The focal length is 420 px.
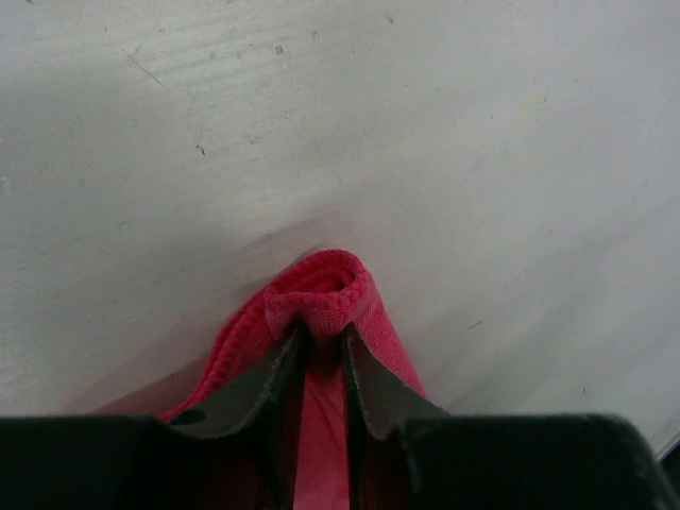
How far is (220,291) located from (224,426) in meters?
0.084

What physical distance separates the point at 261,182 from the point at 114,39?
5.6cm

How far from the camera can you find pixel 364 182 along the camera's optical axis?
159 mm

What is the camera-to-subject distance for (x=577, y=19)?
19.0 centimetres

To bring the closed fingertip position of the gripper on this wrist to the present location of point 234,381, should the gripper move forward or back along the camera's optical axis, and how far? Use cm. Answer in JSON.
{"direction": "back", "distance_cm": 5.7}

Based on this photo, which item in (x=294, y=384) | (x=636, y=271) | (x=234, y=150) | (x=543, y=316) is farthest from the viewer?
(x=636, y=271)

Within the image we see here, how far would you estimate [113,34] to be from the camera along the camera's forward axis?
109mm

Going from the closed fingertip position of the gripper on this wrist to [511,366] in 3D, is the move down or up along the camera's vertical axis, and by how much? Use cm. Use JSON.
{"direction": "down", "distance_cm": 3.8}

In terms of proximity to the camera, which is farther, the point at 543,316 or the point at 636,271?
the point at 636,271

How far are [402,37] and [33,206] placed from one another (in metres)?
0.130

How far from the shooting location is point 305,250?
0.154m

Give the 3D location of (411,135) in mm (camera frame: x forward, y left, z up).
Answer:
(163, -26, 49)

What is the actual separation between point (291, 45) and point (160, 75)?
42 millimetres

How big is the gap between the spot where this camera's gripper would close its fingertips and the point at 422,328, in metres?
0.065

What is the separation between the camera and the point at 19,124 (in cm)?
10.5

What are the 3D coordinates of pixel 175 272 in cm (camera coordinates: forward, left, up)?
(13.4, 5.5, -0.5)

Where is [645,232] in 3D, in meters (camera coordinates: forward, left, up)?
(0.273, -0.199, 0.018)

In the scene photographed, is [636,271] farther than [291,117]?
Yes

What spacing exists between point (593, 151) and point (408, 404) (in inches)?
8.16

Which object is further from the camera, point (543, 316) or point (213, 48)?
point (543, 316)

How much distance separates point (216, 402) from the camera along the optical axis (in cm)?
7.9

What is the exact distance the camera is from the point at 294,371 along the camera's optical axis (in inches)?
4.22

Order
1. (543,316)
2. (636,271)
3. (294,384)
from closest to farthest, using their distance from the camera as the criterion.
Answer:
(294,384) → (543,316) → (636,271)

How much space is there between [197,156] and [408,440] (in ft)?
0.383

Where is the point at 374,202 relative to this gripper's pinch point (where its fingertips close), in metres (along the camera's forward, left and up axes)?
(0.015, -0.019, 0.046)

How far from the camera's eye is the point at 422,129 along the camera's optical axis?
0.541ft

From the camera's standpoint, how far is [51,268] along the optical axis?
117 mm
